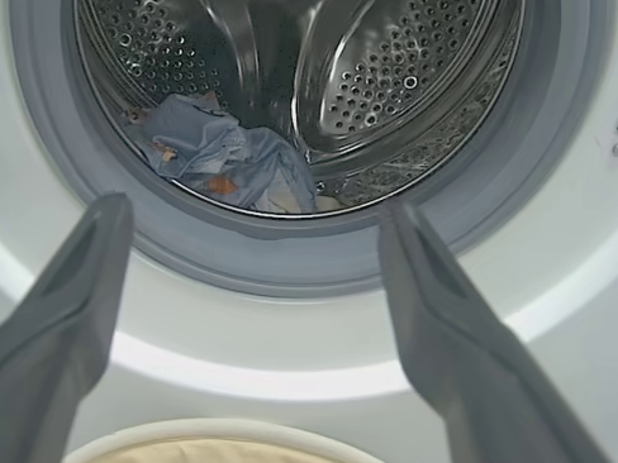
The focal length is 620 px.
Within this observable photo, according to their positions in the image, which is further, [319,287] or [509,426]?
[319,287]

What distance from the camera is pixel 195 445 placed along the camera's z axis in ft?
1.539

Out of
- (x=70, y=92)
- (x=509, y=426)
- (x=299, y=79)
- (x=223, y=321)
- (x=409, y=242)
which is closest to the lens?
(x=509, y=426)

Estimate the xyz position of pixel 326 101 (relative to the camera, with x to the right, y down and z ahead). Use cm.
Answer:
(2.2, -15.5, 74.2)

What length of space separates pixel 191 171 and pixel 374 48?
32.0cm

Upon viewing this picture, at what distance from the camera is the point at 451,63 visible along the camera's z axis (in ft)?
2.265

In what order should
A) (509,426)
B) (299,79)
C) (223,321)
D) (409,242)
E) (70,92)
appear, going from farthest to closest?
(299,79)
(223,321)
(70,92)
(409,242)
(509,426)

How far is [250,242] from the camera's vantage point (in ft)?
1.471

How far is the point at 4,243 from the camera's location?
1.333 ft

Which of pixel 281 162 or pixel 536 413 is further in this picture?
pixel 281 162

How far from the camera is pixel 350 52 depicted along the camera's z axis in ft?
2.311

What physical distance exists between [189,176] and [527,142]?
0.246 meters

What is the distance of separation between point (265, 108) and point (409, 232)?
675 mm

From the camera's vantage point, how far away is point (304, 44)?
0.699m

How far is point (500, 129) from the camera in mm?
397

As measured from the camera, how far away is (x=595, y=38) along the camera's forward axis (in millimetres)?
335

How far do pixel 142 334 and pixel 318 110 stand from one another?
38.8 cm

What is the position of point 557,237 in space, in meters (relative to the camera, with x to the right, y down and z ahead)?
(0.161, 0.003, 0.414)

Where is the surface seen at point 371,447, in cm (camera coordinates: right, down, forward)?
(4.7, 16.1, 49.6)

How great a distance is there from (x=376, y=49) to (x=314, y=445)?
0.430 meters

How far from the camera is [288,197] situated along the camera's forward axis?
55.4cm

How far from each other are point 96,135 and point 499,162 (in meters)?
0.250

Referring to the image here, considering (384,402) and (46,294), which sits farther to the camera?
(384,402)
